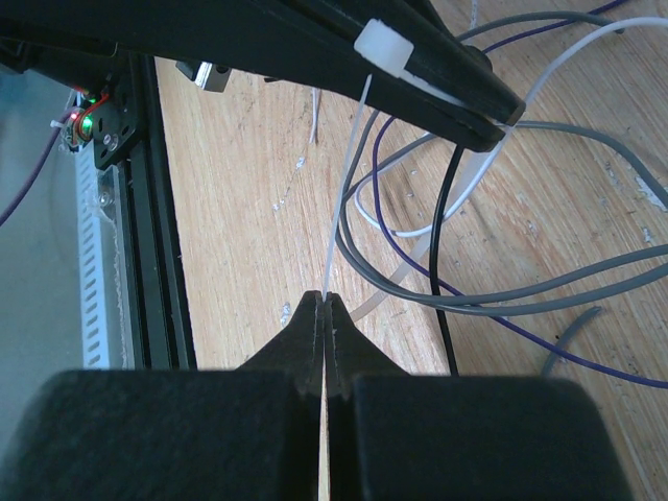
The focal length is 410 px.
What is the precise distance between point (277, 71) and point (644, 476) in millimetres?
159

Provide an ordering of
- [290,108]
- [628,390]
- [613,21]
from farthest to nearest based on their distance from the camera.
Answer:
[290,108]
[613,21]
[628,390]

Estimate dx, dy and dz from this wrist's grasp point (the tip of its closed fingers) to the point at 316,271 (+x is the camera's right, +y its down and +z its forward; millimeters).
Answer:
(-5, -8, 67)

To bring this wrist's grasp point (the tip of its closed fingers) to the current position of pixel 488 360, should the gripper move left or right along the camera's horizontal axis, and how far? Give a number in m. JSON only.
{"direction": "right", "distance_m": 0.065}

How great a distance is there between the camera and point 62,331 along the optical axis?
362mm

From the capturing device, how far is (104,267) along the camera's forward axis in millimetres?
334

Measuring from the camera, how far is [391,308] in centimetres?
18.7

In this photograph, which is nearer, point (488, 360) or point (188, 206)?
point (488, 360)

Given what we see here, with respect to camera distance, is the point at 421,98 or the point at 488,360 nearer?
the point at 421,98

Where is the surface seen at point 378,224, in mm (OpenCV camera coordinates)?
(20, -14, 197)

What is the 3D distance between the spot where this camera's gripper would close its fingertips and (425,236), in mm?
63

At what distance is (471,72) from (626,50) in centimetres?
11.1

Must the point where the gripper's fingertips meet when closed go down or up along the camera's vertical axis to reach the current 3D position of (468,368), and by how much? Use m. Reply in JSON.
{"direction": "down", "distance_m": 0.028}

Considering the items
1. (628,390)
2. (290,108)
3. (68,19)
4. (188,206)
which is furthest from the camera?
(188,206)

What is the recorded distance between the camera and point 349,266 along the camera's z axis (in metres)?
0.205

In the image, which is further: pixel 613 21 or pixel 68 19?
pixel 613 21

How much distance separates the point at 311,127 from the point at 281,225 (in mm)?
59

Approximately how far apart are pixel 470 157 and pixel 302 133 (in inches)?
4.08

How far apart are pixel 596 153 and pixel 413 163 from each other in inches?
2.93

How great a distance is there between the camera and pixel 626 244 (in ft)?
0.462

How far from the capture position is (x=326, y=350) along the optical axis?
9.2 cm

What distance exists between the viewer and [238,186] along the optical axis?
264 mm

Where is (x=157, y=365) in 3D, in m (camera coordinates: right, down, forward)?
(-0.122, 0.077, 0.278)

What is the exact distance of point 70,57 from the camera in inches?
13.63

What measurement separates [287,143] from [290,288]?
8.8 cm

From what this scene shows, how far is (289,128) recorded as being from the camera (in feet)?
0.808

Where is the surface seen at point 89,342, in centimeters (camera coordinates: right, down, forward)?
(-20.0, 7.3, 32.9)
